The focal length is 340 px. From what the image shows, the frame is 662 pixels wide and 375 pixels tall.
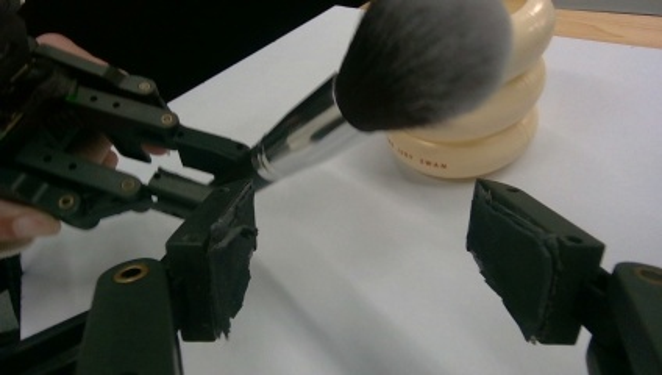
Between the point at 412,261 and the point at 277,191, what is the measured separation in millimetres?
125

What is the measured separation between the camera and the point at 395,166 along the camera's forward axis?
258 millimetres

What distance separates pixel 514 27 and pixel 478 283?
131 millimetres

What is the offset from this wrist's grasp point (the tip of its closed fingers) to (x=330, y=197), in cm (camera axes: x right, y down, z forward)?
(-0.9, 0.1, 14.2)

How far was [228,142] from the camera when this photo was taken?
15.6 centimetres

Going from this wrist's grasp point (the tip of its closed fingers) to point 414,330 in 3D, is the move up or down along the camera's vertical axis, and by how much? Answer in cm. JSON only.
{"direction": "down", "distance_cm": 6.7}

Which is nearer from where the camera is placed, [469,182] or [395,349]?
[395,349]

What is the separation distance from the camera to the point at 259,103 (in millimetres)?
384

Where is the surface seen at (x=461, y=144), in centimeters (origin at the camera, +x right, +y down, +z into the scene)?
(7.9, -2.6, 20.4)

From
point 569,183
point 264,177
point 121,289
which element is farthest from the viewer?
point 569,183

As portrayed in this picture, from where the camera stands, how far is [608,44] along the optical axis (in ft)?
0.94

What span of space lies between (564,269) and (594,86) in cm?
26.3

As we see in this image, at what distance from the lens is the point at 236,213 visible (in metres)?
0.08

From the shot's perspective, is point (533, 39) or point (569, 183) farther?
point (569, 183)

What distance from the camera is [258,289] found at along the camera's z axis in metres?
0.22

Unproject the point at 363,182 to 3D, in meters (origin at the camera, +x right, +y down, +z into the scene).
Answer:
(0.025, -0.004, 0.256)

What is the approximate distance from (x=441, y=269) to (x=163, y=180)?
5.90 inches

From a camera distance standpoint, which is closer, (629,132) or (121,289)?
(121,289)

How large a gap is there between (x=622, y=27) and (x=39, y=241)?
586mm

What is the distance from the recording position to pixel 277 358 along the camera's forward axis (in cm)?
18.3

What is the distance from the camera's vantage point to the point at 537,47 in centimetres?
17.2

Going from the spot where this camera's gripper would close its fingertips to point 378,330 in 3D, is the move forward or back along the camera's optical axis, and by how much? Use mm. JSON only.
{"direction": "forward", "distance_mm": 66}

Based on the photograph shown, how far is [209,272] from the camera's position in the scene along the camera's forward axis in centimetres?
6.7

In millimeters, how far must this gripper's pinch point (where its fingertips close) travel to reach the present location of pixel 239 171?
57

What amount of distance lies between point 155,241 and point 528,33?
287 mm

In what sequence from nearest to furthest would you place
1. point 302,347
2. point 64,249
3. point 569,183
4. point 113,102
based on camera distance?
point 113,102, point 302,347, point 569,183, point 64,249

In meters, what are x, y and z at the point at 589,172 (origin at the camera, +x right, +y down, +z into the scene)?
(0.159, -0.009, 0.207)
